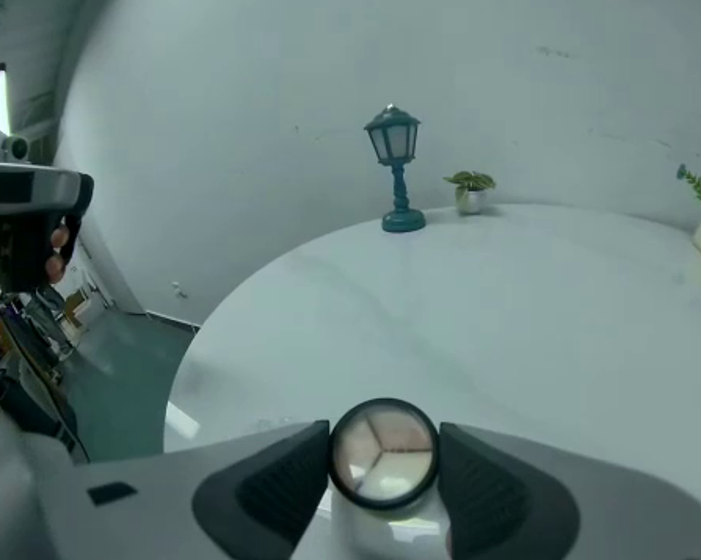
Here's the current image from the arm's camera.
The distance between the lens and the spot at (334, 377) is 6.6 in.
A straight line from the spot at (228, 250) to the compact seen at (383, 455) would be 41.9 in long.
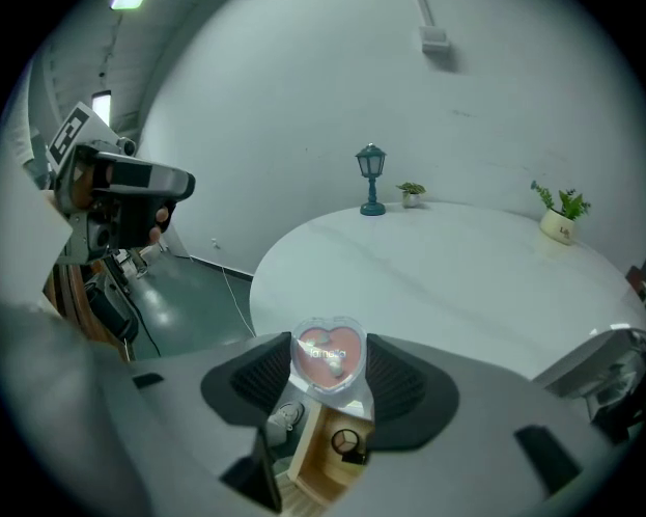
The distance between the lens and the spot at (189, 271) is 74.0 in.
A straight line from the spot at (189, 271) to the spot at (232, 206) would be 64.3 in long.
